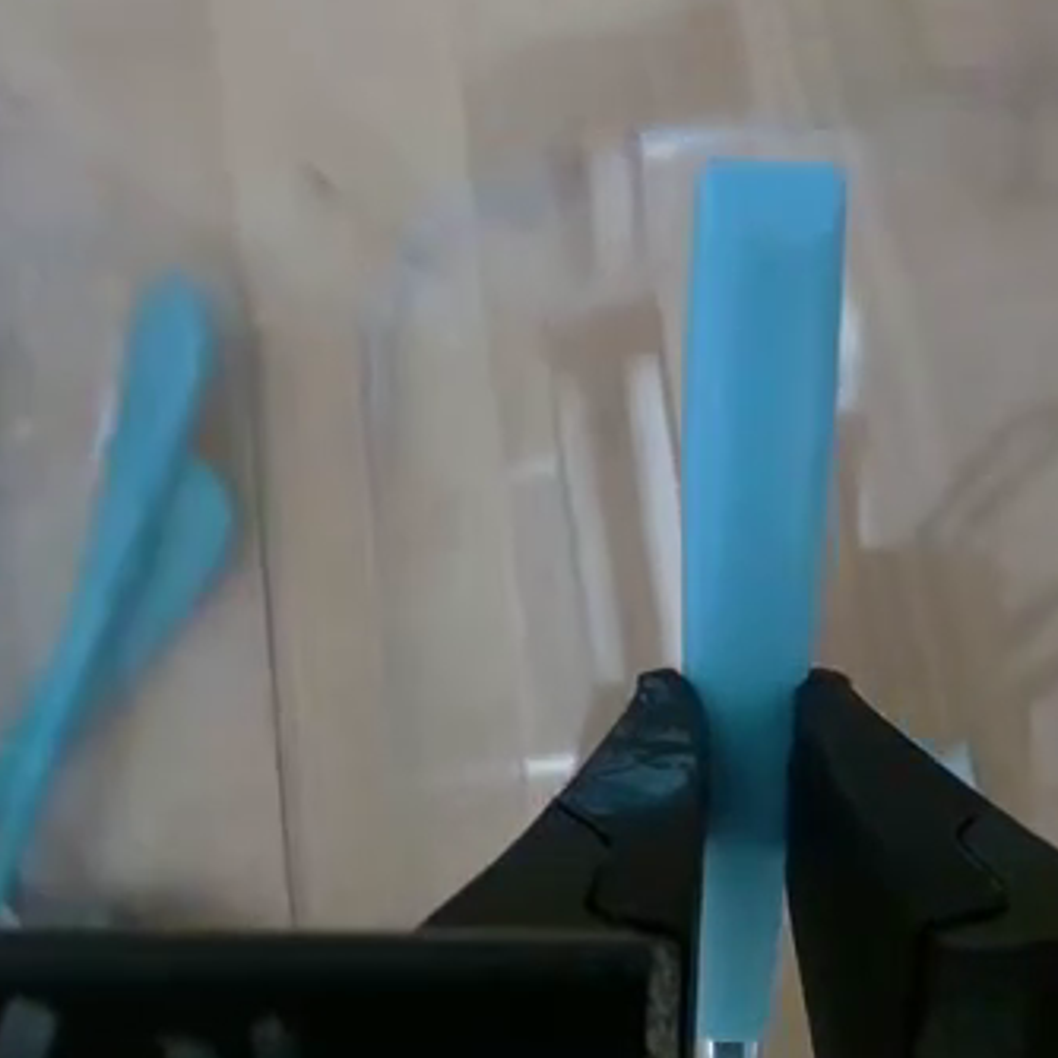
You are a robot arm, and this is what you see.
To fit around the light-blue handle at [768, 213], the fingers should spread 1.2 centimetres.
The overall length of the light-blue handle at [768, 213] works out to 8.7 centimetres.
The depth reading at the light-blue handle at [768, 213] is 9.1 centimetres.
